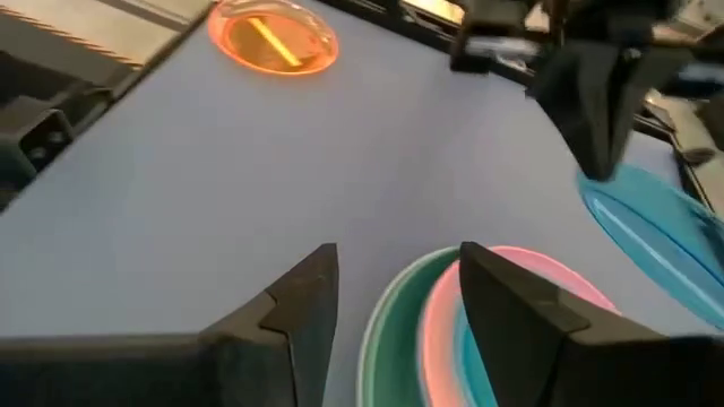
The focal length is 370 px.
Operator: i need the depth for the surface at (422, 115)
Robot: 18.2 inches
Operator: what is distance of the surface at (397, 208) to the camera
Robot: 14.4 inches
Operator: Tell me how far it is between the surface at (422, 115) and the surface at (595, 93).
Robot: 10.1 inches
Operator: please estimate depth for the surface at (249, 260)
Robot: 11.4 inches
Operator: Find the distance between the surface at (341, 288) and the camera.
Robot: 11.8 inches
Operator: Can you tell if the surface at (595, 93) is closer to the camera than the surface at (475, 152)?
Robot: yes
